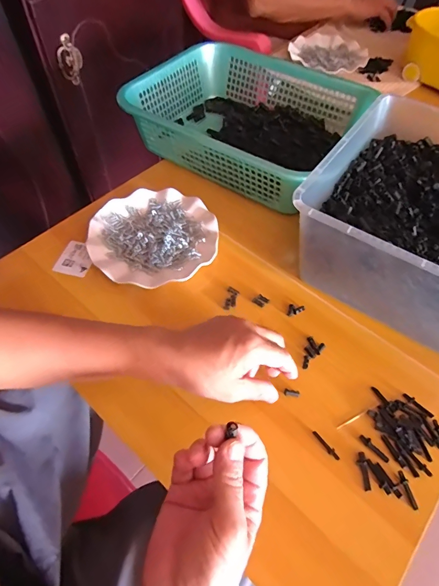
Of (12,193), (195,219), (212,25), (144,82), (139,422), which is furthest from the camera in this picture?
(212,25)

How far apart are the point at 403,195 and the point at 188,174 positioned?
1.171 ft

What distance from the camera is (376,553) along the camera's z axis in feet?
1.100

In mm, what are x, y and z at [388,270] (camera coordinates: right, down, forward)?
(179, -24, 387)

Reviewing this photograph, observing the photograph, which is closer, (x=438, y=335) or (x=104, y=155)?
(x=438, y=335)

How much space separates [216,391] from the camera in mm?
349

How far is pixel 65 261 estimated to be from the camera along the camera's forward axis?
523 mm

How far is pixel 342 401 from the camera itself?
41.3 cm

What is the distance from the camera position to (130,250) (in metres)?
0.519

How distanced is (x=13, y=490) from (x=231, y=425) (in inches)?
11.19

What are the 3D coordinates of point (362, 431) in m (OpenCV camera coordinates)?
(0.154, 0.149, 0.394)

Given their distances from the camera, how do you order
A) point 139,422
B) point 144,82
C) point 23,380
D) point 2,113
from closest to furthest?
point 23,380 < point 139,422 < point 144,82 < point 2,113

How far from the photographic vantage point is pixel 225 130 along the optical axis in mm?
684

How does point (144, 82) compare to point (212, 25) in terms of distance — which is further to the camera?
point (212, 25)

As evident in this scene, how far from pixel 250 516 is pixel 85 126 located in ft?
2.939

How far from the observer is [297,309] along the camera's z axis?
48.0 cm

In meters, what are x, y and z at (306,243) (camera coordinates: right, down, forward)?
(0.105, -0.059, 0.440)

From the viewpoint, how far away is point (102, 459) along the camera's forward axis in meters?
0.579

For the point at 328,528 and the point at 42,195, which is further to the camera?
the point at 42,195

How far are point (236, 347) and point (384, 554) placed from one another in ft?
0.762

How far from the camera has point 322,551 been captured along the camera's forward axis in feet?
1.133

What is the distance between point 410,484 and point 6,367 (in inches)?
15.96

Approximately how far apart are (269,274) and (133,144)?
634 mm
